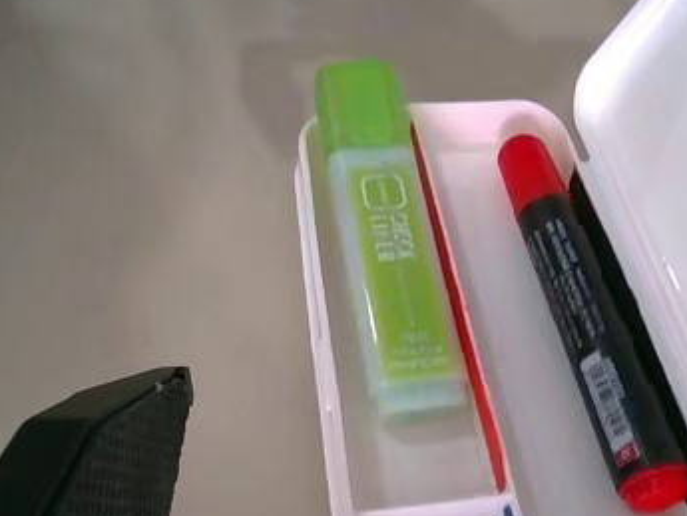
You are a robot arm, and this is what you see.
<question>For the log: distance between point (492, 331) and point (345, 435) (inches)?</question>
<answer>2.1 in</answer>
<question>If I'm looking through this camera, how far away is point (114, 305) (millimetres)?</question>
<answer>227 mm</answer>
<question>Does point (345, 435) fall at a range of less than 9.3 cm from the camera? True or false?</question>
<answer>False</answer>
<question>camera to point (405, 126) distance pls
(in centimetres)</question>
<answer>23.6 cm</answer>
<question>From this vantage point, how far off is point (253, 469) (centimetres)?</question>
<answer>19.5 cm</answer>
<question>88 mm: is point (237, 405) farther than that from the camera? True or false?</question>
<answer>True</answer>
